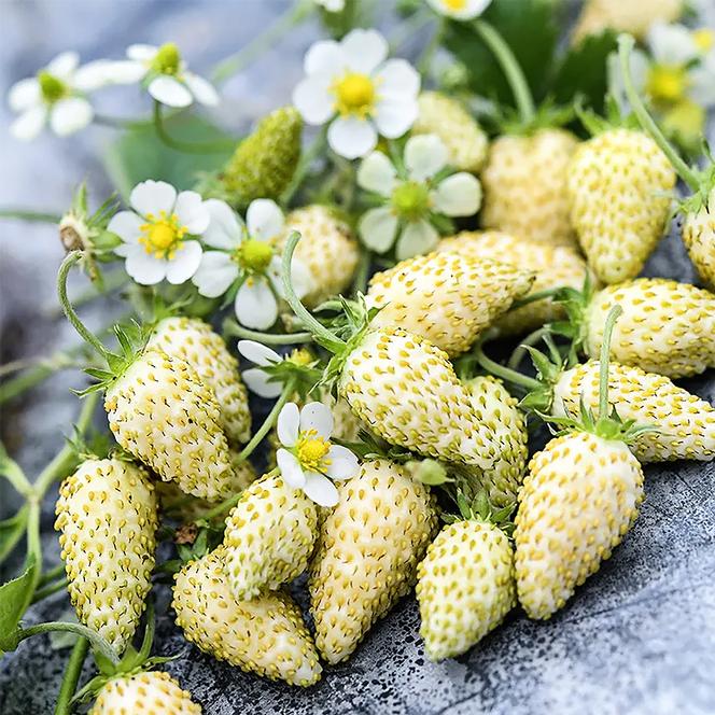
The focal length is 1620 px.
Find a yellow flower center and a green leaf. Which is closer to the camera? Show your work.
Yellow flower center: pixel (162, 235), depth ~ 18.2 cm
Green leaf: pixel (160, 157), depth ~ 22.3 cm
Comparison: 18.2 < 22.3
Closer to the camera: yellow flower center
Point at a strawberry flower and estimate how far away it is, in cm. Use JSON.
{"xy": [358, 92], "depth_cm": 19.4}
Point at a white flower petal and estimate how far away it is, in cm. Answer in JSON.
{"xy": [222, 225], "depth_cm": 18.4}
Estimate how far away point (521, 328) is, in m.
0.19
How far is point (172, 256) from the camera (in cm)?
18.3
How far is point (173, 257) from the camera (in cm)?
18.3
